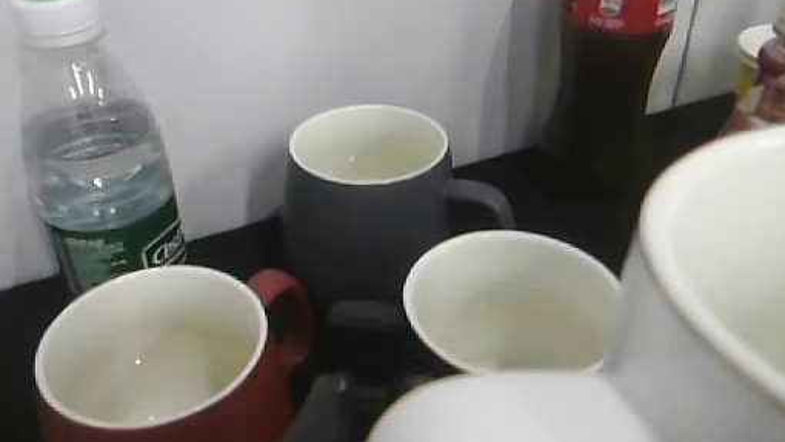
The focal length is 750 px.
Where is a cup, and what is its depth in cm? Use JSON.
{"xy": [163, 368], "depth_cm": 29.6}
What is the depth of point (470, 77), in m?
0.453
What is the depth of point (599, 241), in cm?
42.1
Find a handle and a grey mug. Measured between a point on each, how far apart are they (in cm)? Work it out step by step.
Handle: at (273, 284), depth ≈ 30.1 cm
Grey mug: at (373, 185), depth ≈ 33.4 cm
Difference in the image plane ≈ 5.8 cm
Depth difference = 33.4 − 30.1 = 3.3 cm
Distance = √(difference in the image plane² + depth difference²) = √(5.8² + 3.3²) = 6.7 cm
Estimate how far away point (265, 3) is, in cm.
37.2
